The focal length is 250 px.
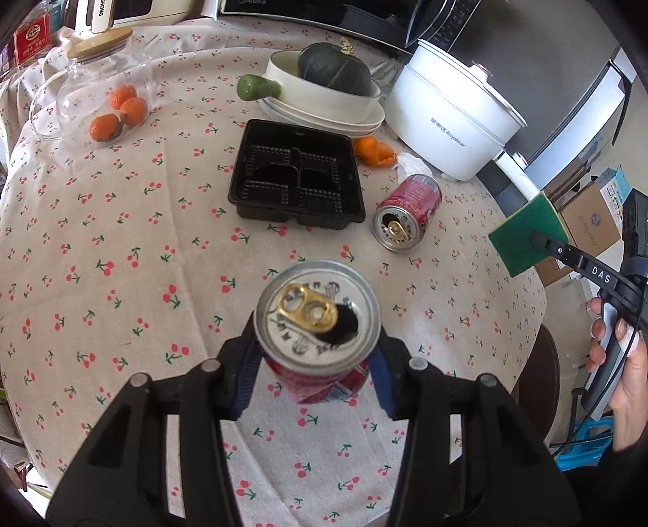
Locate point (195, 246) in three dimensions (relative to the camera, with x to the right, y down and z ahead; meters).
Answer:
(-0.093, -0.007, 0.181)

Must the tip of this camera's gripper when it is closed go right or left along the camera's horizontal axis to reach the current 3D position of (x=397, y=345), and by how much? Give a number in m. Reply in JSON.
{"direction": "right", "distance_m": 0.034}

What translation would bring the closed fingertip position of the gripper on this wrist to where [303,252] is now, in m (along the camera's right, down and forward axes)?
(-0.008, -0.037, 0.080)

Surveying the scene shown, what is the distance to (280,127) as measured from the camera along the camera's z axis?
0.233 meters

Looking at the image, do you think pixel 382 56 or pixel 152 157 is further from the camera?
pixel 382 56

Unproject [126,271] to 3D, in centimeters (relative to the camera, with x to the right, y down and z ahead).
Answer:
(-14.3, 1.2, 15.2)

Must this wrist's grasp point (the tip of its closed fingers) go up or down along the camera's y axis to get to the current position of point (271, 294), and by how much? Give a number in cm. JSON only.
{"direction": "up", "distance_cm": 1.9}

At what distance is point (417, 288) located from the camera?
0.735 feet

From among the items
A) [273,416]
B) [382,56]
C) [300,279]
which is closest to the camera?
[300,279]

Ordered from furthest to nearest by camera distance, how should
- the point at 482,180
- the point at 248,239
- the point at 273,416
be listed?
the point at 482,180 → the point at 248,239 → the point at 273,416

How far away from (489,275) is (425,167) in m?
0.172

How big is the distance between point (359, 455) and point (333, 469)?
0.023 metres

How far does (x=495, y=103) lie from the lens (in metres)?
0.220

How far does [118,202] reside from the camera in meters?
0.172

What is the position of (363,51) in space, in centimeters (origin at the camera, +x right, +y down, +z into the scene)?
(9.8, -39.9, 36.1)

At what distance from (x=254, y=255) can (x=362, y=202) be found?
102 millimetres

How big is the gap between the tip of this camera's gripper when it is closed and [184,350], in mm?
93

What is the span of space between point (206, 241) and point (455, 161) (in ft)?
1.191

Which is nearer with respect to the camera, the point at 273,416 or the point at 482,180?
the point at 273,416

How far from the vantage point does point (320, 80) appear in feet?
0.784

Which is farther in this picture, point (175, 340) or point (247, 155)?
point (247, 155)

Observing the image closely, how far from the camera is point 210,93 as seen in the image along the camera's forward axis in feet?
0.915

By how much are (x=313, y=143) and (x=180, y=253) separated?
0.174m

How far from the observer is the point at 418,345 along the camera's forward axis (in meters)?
0.200

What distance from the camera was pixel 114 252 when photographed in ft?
0.503

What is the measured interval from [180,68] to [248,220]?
0.297 meters

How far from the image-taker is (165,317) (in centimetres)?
14.9
